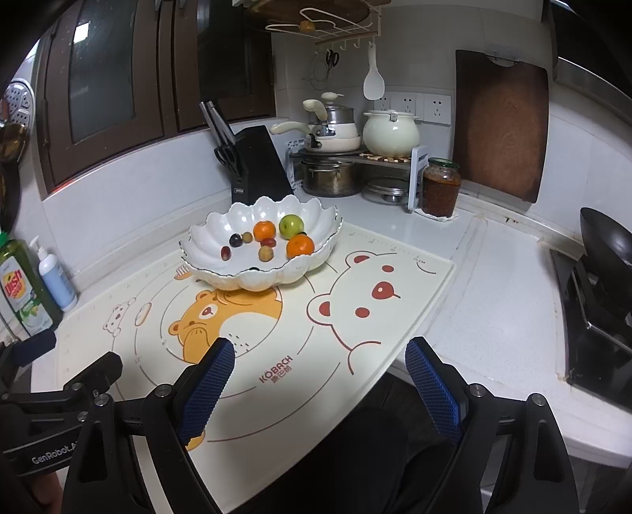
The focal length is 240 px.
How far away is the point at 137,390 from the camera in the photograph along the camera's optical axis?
21.5cm

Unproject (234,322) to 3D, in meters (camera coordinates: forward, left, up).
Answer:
(0.316, 0.116, -0.068)

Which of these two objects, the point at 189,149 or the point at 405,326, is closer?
the point at 405,326

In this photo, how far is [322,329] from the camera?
0.984ft

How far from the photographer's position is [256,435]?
190 mm

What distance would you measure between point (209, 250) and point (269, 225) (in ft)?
0.420

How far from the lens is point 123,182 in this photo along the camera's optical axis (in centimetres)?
40.6

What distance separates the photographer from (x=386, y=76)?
0.553 meters

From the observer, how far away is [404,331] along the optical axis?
28.8 cm

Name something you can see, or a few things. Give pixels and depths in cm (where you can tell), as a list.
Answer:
- bear-print mat [356, 277]: 38.3 cm
- white scalloped bowl [213, 241]: 45.2 cm
- black pan [604, 253]
- green apple [291, 225]: 45.1 cm

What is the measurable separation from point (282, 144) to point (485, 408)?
0.762 metres

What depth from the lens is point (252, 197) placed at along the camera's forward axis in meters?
0.589

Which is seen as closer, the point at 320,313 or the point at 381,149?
the point at 320,313

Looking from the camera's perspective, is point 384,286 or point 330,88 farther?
point 330,88

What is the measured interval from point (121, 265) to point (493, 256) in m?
0.857

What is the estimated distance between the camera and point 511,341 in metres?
0.250

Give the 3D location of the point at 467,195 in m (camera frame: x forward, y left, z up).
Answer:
(0.602, -0.437, 0.227)

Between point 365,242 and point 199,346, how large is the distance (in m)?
0.349
